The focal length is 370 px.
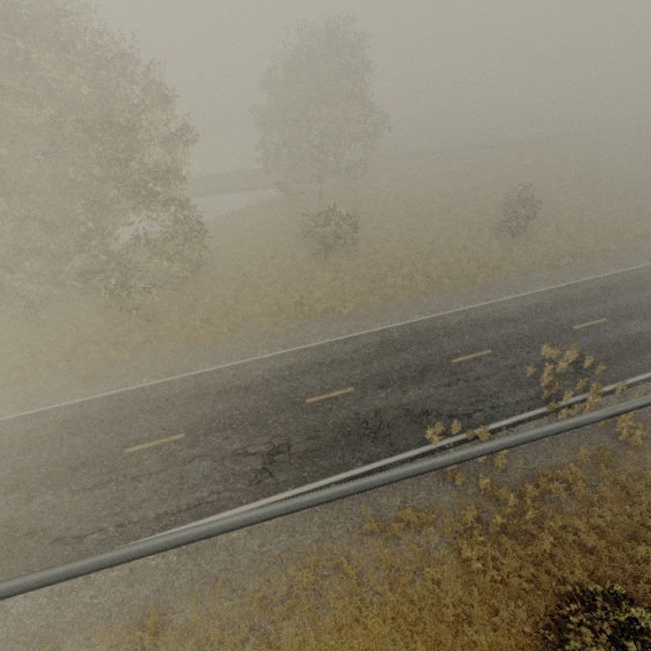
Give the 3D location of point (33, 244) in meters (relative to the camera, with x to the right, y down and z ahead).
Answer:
(-14.26, -3.98, 17.35)

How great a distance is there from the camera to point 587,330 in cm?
1968

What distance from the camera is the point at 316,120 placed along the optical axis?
91.3ft

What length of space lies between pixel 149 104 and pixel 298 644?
856 inches

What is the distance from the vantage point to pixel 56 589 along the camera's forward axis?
11.0m

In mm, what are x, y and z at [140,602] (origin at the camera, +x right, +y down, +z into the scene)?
(-5439, 8094, 10758)

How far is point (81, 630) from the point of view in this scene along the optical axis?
10.2 m

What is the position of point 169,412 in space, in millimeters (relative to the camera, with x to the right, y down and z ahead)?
(-6750, 3747, 15740)

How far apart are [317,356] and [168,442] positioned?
7.68 metres

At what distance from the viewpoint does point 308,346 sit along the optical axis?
62.8 ft

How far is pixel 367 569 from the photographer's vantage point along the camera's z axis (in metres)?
11.4

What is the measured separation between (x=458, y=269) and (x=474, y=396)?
1125 centimetres

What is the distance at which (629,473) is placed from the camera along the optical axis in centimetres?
1385

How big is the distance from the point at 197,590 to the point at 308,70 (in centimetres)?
3126

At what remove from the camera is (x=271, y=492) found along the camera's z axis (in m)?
13.1

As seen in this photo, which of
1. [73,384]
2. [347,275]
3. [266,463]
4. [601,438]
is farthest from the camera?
[347,275]

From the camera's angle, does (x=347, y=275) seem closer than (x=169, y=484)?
No

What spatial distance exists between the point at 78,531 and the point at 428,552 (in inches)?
450

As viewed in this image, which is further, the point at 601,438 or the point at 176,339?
the point at 176,339

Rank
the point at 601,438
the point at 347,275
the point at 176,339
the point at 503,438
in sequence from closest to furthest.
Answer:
the point at 503,438 → the point at 601,438 → the point at 176,339 → the point at 347,275

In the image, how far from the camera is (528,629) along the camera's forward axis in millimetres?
10487

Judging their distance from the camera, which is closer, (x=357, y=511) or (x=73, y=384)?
(x=357, y=511)
